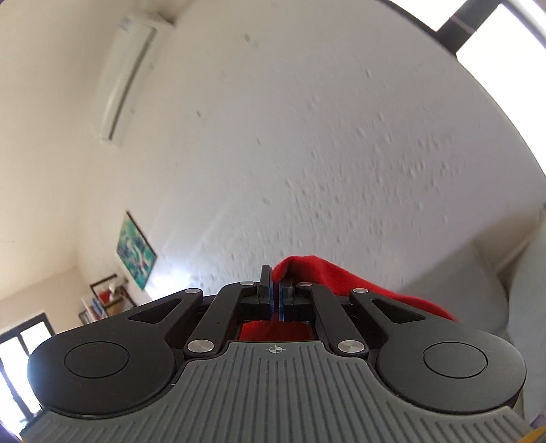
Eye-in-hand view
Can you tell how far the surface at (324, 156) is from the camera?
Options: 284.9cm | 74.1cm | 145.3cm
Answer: 74.1cm
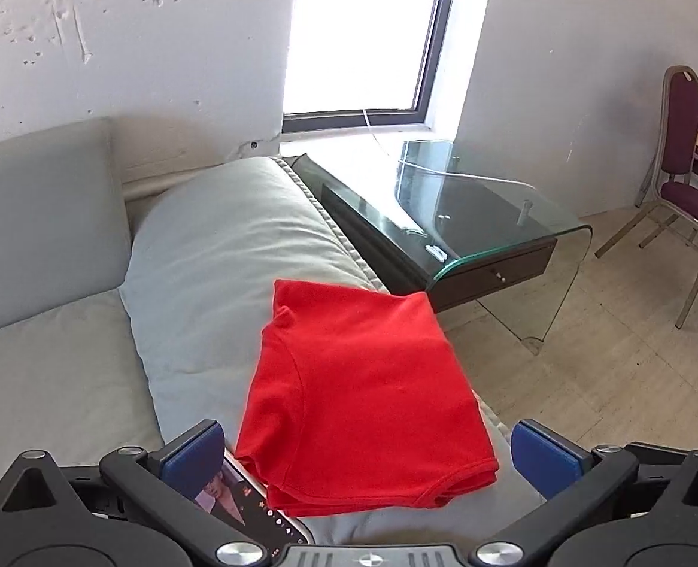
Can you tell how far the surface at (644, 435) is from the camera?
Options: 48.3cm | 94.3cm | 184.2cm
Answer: 94.3cm
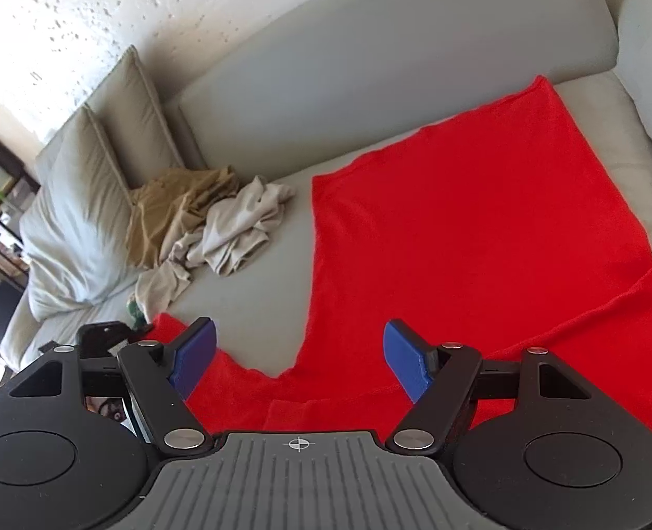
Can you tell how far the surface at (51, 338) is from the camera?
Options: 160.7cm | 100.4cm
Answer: 100.4cm
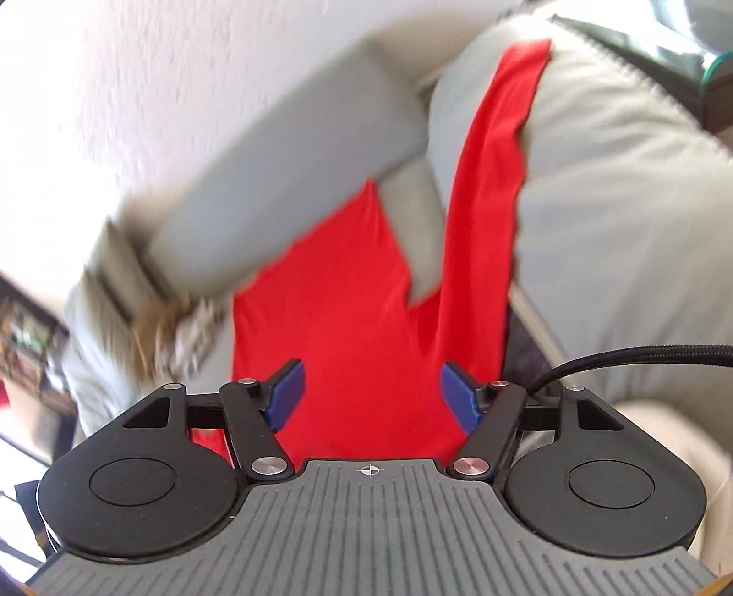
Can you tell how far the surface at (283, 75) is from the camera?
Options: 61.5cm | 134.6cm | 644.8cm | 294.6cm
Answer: 61.5cm
